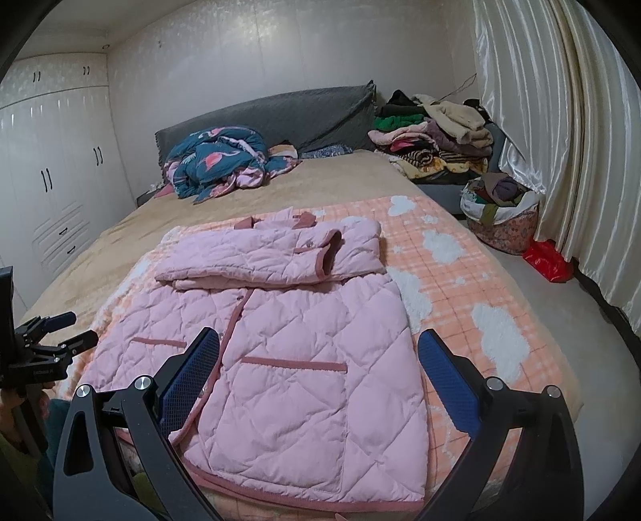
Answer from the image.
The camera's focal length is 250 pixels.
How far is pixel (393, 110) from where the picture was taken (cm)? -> approx. 152.8 cm
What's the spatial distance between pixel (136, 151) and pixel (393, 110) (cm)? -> approx. 277.4 cm
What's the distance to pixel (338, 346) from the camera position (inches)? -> approx. 12.4 in
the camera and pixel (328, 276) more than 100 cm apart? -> no
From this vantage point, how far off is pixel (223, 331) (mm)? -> approx. 363 mm
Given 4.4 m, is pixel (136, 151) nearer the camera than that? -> yes
